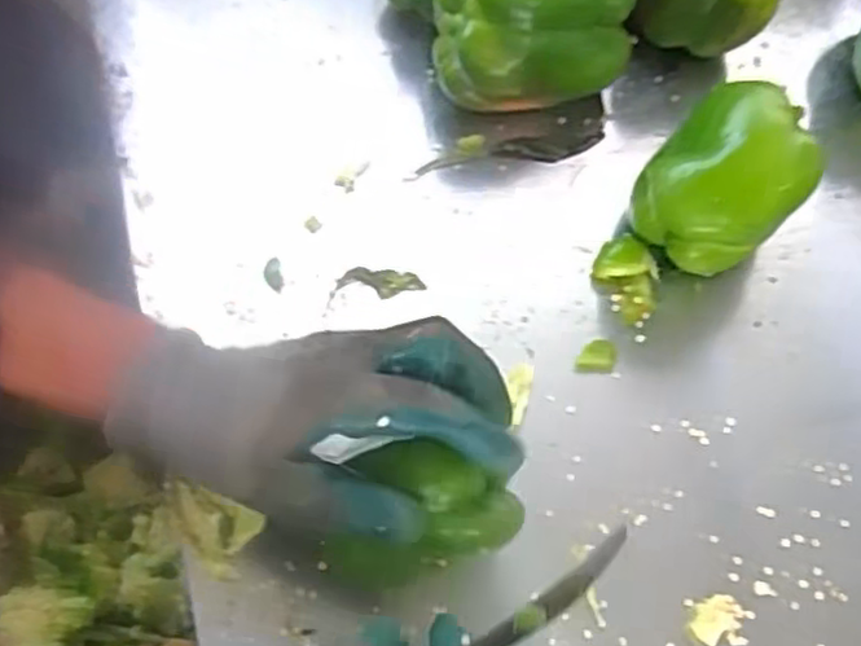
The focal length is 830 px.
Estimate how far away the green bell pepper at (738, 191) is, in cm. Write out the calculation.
Edges: (797, 106), (652, 252)
True span ≈ 12.9 cm
Apparent span = sqrt((797 - 652)^2 + (252 - 106)^2) = 206 px
Depth = focal length * true span / apparent span = 830 * 12.9 / 206 = 52.0 cm
